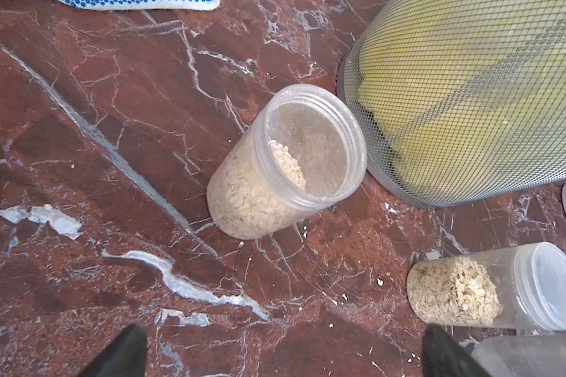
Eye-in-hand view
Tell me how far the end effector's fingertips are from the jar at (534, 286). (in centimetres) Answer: 20.9 cm
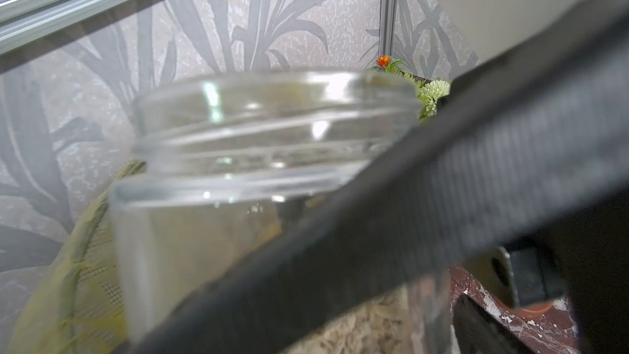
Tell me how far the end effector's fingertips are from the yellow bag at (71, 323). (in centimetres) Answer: 17.7 cm
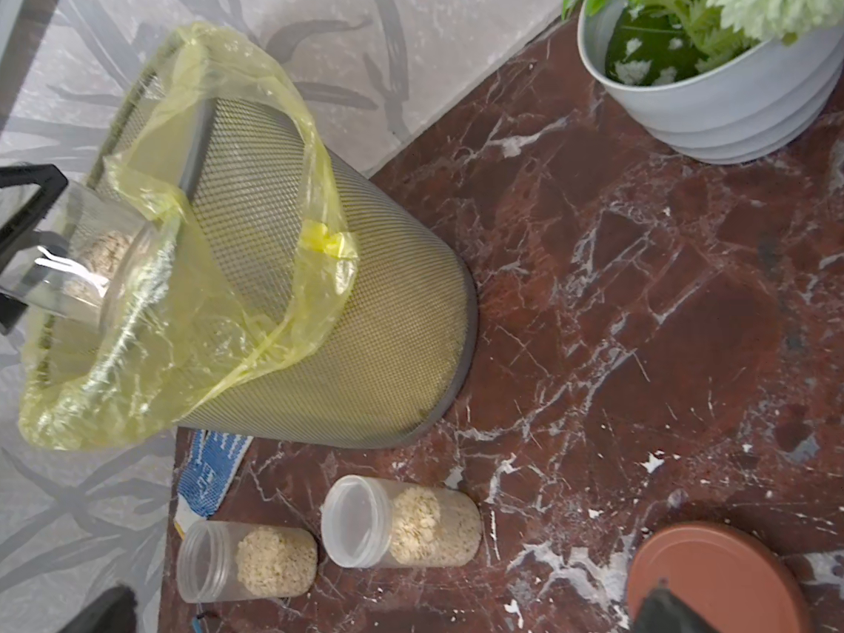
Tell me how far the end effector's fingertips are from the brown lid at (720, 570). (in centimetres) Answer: 26.3 cm
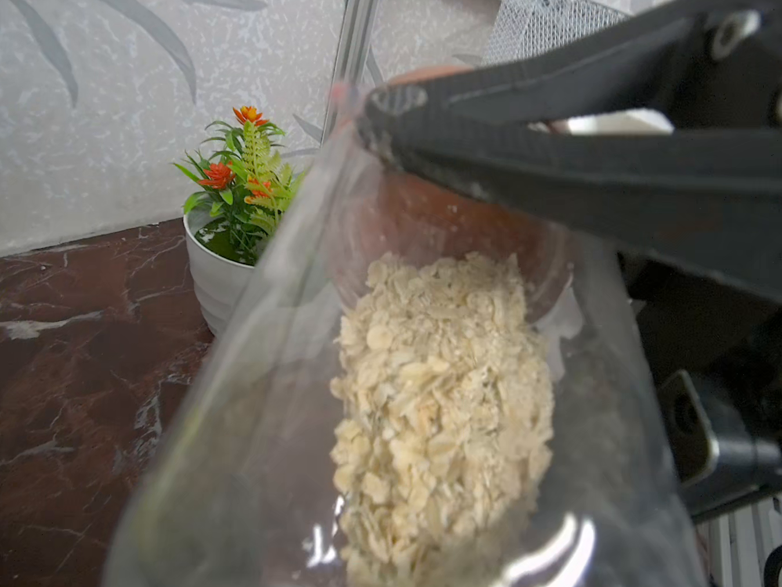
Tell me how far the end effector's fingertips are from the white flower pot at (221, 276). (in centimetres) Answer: 29.1 cm
